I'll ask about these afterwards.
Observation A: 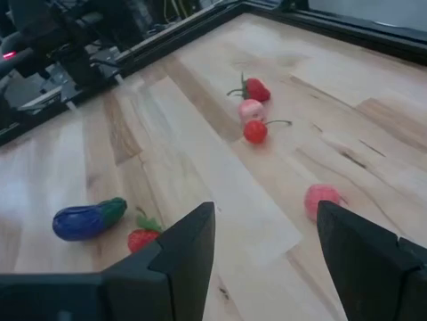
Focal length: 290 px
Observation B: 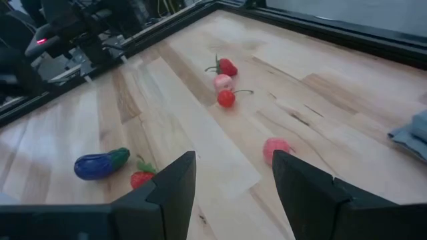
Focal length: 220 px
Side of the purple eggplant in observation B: left.
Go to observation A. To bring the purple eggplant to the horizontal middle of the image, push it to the right.
